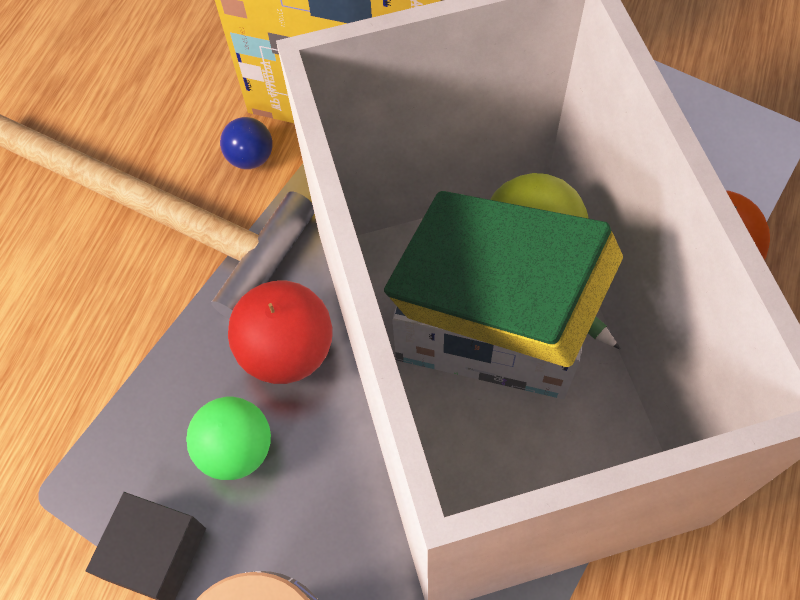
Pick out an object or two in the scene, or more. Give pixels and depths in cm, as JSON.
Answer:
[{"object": "ball", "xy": [246, 143], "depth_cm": 69.4}, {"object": "block", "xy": [146, 548], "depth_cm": 55.2}]

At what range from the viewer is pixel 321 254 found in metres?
0.689

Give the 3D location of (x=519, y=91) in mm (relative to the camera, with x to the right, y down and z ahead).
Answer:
(81, -142, 589)

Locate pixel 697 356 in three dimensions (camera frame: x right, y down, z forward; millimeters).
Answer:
(174, 33, 507)

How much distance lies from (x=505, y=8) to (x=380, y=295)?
0.793 feet

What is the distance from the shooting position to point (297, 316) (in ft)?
1.942

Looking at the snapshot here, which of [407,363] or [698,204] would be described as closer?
[698,204]

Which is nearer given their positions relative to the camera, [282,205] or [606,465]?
[606,465]

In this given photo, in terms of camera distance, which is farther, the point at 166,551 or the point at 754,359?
the point at 166,551

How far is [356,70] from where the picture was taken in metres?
0.525

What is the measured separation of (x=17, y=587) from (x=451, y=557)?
0.342m

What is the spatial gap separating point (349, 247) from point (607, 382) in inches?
10.86

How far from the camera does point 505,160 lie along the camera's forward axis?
65.8 centimetres

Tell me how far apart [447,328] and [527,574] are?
168mm

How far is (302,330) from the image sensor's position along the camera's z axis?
23.27 inches

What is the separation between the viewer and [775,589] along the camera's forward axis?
0.567 m

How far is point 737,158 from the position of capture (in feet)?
2.354

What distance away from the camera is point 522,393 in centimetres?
62.9
